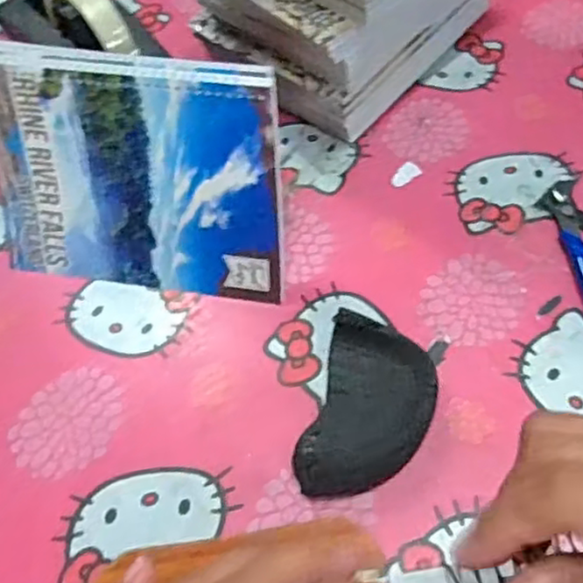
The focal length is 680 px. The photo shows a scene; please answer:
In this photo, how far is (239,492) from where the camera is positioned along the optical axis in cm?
39.4

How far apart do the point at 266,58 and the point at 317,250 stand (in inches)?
6.01

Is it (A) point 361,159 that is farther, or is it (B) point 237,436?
(A) point 361,159

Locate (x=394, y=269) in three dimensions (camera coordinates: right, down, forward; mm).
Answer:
(69, -16, 452)

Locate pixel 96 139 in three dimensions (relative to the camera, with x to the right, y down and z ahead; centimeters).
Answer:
(-12.0, -9.5, 42.6)

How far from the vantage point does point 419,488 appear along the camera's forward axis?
1.258 ft

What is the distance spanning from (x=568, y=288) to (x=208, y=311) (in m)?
0.233

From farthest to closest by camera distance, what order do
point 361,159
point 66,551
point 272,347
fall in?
point 361,159 > point 272,347 > point 66,551

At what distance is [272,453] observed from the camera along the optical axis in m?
0.403

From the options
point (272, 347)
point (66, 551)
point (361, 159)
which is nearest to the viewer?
point (66, 551)

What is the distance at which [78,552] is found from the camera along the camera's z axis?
0.394 meters

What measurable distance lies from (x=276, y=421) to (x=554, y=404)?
162 mm

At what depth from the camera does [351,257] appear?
1.518 feet

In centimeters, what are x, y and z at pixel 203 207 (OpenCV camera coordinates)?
(-5.4, -5.4, 43.1)

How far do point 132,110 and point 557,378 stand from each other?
11.76 inches

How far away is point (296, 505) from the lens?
387mm

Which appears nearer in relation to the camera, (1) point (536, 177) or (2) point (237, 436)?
(2) point (237, 436)

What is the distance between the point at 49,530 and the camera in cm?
39.9

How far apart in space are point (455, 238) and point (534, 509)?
0.935ft

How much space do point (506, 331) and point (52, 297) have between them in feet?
0.987

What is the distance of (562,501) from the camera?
0.621 ft

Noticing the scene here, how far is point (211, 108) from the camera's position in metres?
0.389
